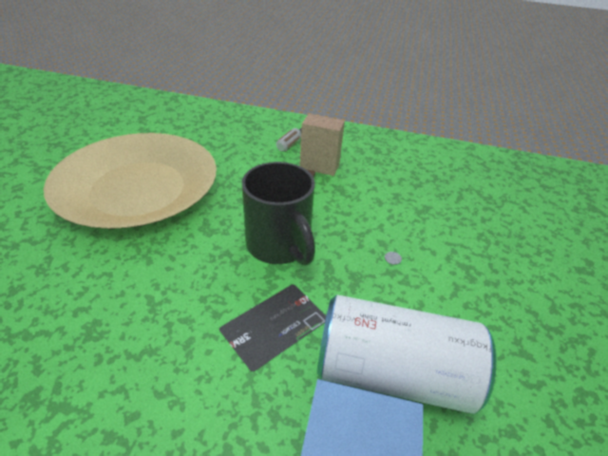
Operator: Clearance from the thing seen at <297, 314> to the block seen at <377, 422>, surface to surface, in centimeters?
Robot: ~5.1cm
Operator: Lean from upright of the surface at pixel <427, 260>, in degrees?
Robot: ~90 deg
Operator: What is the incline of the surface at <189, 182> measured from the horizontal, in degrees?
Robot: ~23 deg
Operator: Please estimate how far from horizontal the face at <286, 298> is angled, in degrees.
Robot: ~0 deg
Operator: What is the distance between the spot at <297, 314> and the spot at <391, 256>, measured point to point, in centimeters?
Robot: ~12.7cm
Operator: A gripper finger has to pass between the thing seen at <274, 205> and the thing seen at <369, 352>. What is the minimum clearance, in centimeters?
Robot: ~4.9cm
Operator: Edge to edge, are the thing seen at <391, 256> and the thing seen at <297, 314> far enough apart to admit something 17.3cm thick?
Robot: nope
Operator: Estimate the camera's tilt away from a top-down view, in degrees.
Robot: ~48 deg
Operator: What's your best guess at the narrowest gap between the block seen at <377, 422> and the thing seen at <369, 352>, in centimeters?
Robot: ~0.9cm
